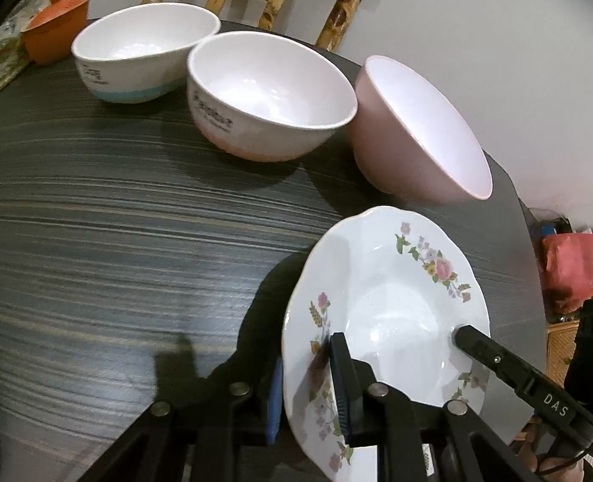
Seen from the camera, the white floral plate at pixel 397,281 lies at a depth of 6.2 inches.
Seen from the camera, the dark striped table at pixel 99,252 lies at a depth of 4.8 inches.
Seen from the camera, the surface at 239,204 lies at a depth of 6.6 inches.
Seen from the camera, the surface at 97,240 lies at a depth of 4.8 inches.
